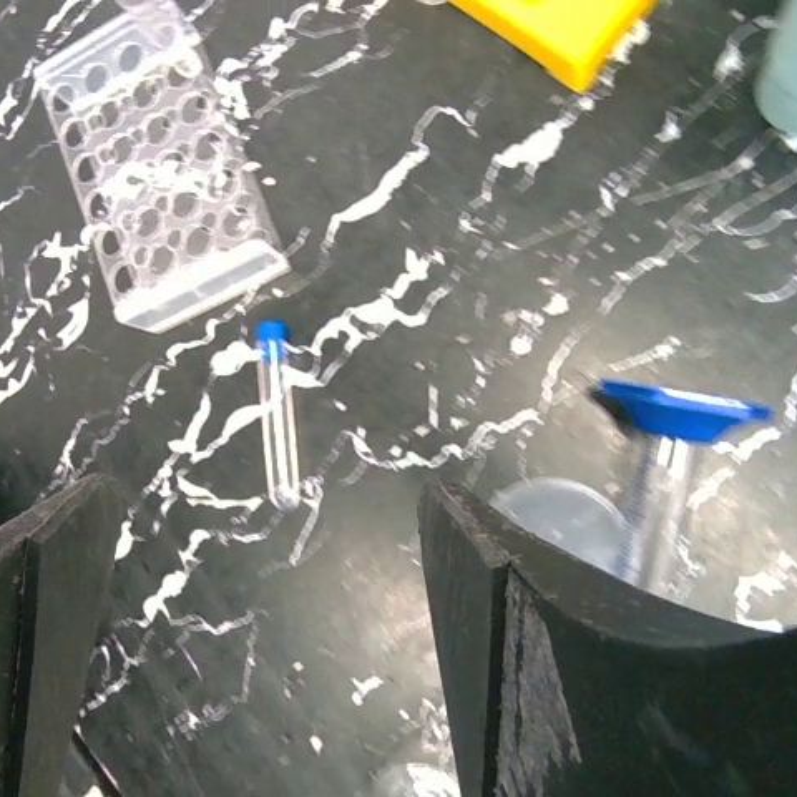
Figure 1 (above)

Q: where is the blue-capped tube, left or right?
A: left
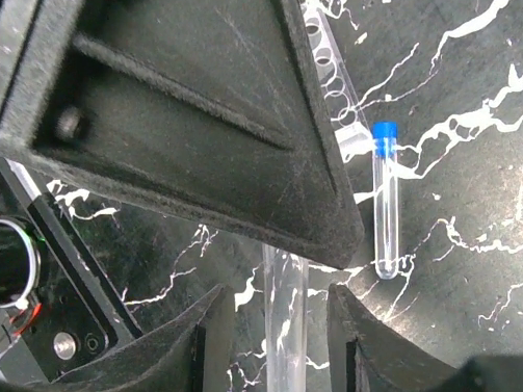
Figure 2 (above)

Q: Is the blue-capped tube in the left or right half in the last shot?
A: right
